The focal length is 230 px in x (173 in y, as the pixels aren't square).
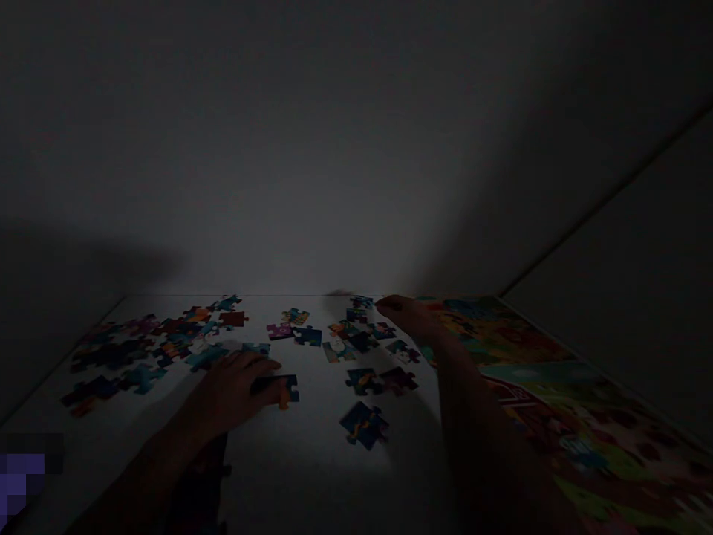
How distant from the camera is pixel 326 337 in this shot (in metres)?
0.42

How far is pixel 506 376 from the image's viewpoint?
0.45m

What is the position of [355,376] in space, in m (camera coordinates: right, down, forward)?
(-0.006, 0.228, 0.368)

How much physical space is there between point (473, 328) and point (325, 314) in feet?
1.07

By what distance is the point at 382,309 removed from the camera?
1.391ft

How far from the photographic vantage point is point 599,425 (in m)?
0.41

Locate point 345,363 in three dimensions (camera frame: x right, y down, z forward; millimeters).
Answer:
(-21, 212, 384)

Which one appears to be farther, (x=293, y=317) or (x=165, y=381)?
(x=293, y=317)

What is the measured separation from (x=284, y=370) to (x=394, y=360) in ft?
0.61

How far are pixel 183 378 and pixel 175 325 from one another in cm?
13.1

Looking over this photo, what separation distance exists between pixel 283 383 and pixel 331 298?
26.6cm

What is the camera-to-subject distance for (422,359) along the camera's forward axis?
43.3 centimetres

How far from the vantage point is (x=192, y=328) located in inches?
14.47

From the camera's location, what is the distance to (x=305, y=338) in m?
0.41

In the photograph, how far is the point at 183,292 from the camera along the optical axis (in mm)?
431

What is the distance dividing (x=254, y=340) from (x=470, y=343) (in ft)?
1.35

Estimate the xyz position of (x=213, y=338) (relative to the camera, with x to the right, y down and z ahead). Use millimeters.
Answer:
(-249, 165, 360)

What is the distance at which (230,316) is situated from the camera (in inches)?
16.31

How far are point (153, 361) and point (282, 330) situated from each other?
20.6 cm
